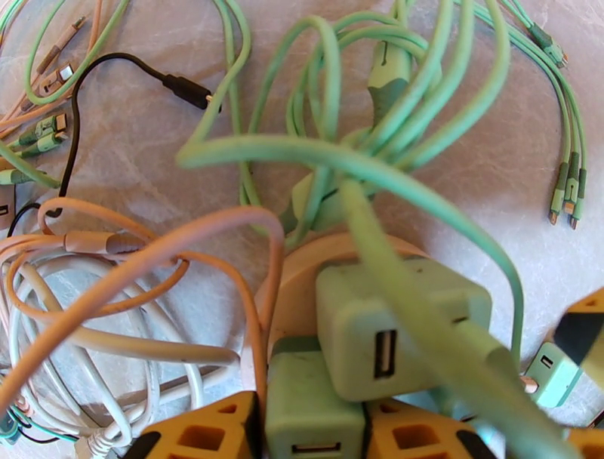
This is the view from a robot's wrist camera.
Pixel (466, 86) lies at roughly 124 mm from the camera.
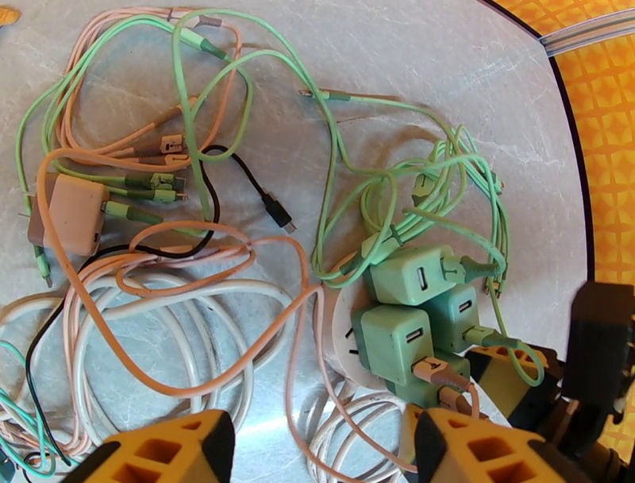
Pixel (312, 275) lies at roughly 225 mm from the camera.
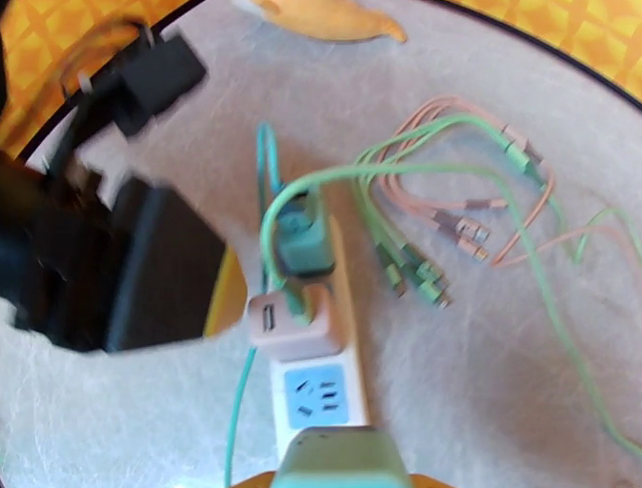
Pixel (351, 292) lies at roughly 264 mm from the camera.
